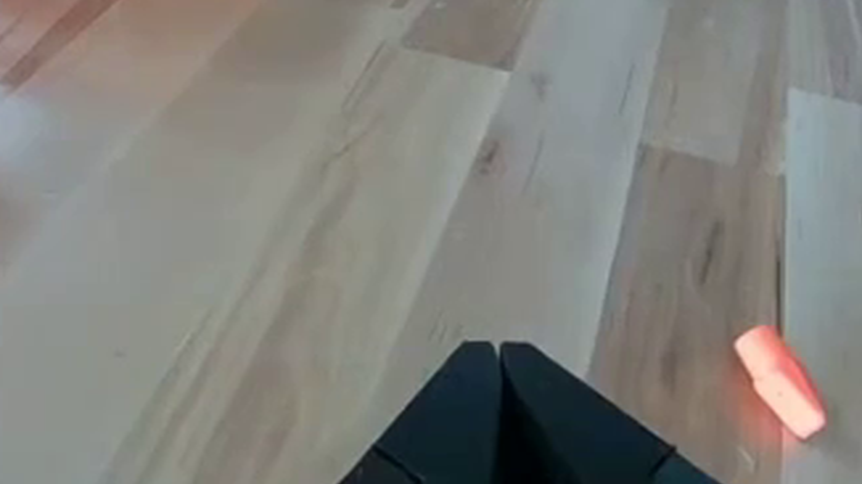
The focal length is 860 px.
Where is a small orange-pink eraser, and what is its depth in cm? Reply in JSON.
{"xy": [781, 390], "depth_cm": 18.9}
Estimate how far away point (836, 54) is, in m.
0.299
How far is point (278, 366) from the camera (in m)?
0.190
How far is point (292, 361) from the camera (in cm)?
19.1
